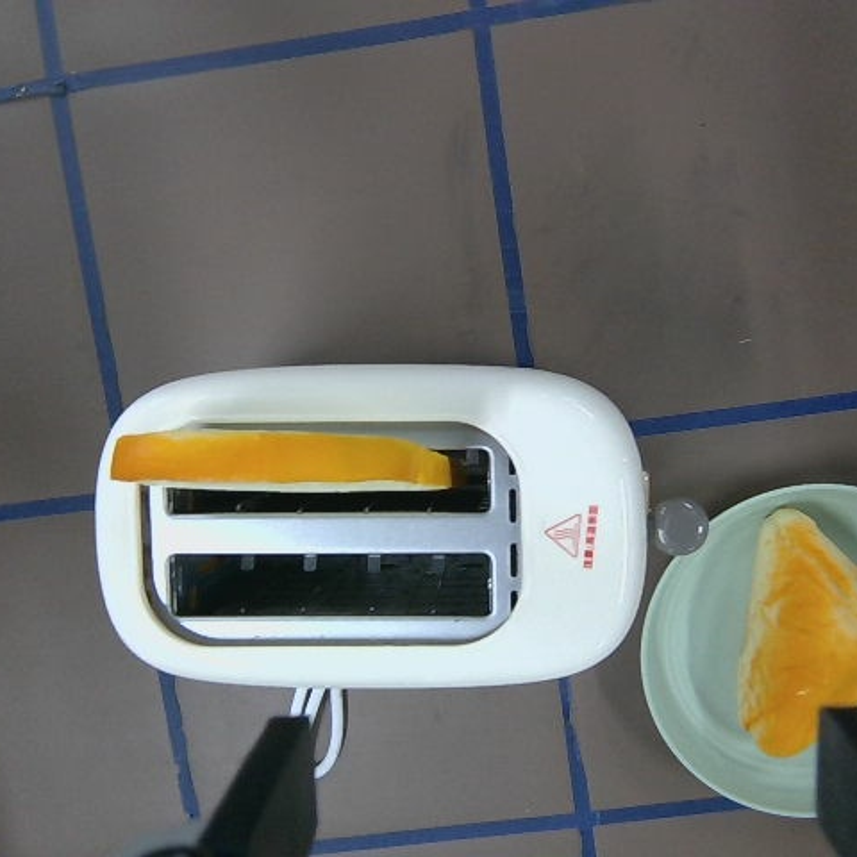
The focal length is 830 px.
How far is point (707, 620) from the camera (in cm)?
49.0
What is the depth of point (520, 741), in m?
0.505
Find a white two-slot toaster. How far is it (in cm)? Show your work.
Location: (500, 579)
Opposite edges: (97, 526), (645, 526)
Span in pixels = 645 - 97 = 548 px
Real span ≈ 21.7 cm
Distance from the camera = focal length × real span / span in pixels = 830 × 21.7 / 548 = 32.9 cm
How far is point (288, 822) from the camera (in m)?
0.127
